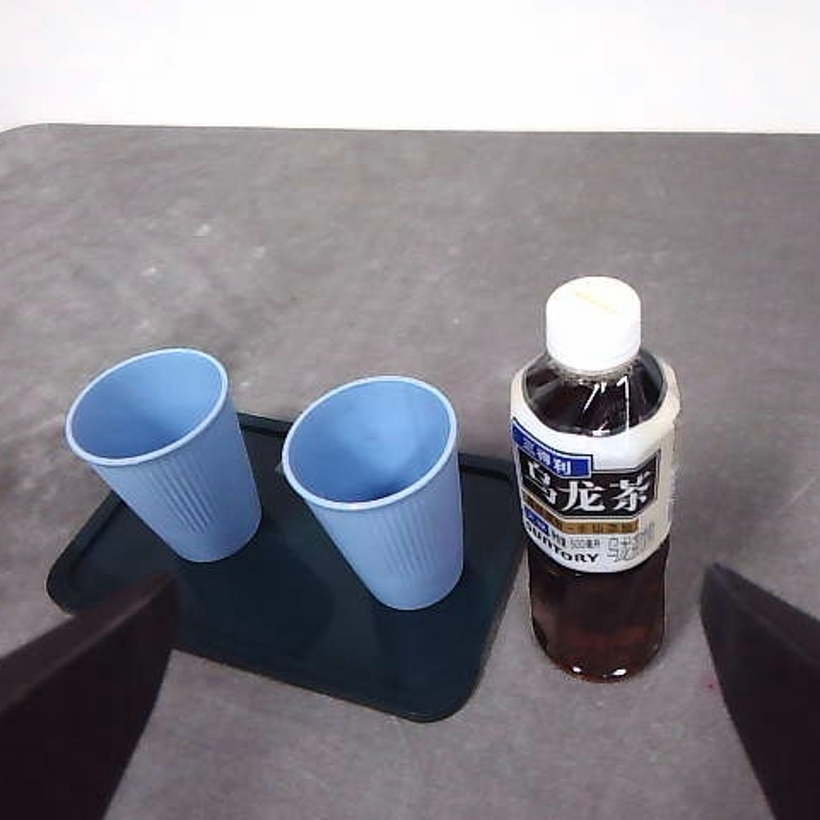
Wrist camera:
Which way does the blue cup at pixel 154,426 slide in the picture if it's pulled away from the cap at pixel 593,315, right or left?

left

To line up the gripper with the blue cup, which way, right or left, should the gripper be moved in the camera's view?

left

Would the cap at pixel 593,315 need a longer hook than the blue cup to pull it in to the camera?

no

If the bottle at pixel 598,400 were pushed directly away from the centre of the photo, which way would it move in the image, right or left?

right

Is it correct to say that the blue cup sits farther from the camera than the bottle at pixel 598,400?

yes

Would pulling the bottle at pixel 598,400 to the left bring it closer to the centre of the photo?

yes

